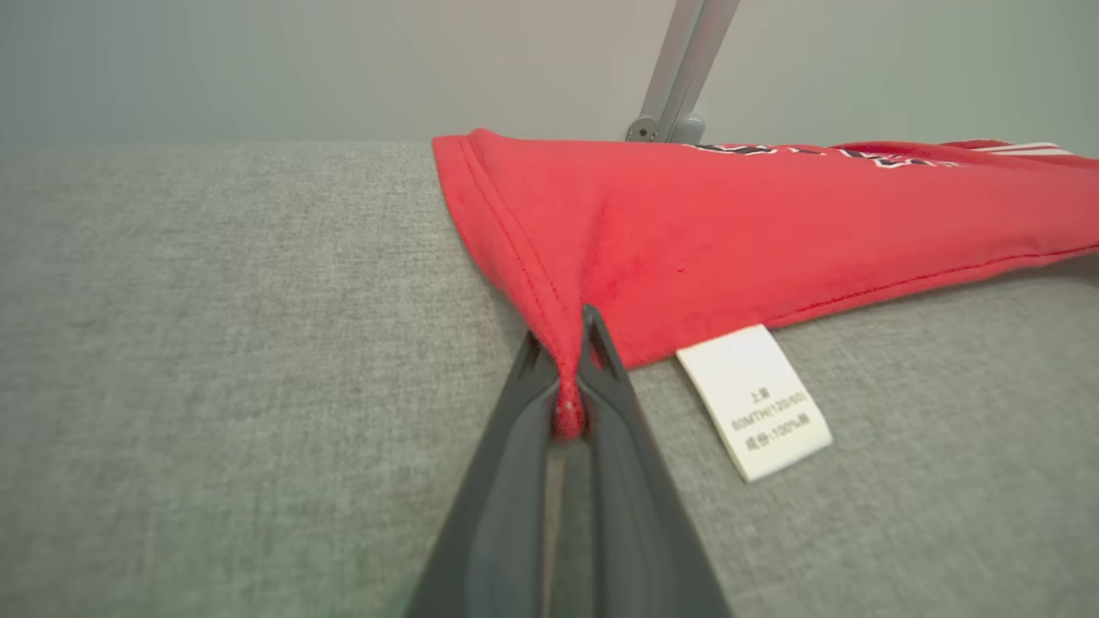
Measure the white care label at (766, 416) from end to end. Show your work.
Real span ≈ 3.4 cm
Edges: (723, 335), (791, 464)
Span in pixels = √((791 - 723)² + (464 - 335)²) = 146 px
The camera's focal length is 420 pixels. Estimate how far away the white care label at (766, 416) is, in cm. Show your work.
Depth = focal length × real span / span in pixels = 420 × 3.4 / 146 = 9.8 cm
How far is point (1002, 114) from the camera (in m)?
0.588
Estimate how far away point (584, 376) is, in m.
0.082
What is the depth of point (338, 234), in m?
0.119
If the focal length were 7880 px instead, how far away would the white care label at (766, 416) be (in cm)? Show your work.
Depth = focal length × real span / span in pixels = 7880 × 3.4 / 146 = 183.5 cm
